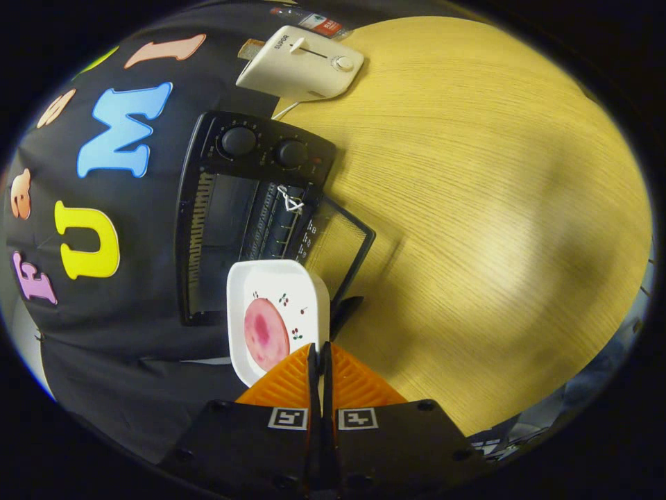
> If I drew a straight line from the spot at (284,347) to the spot at (272,289), how long would it be, in cm? Roughly is fine. Number only.
6
> If I drew a straight line from the spot at (418,151) to the spot at (381,344), how long would it be, in cm? Roughly is fine. Number only.
24
> If I drew a straight line from the spot at (264,210) to the spot at (408,257), how long would it be, in cm? Roughly is fine. Number only.
28
> Give the depth of the spot at (264,210) relative to the camera. Use cm. Roughly is fine. Number only.
39
> does the spot at (418,151) sit further than 50 cm away from the lens
No
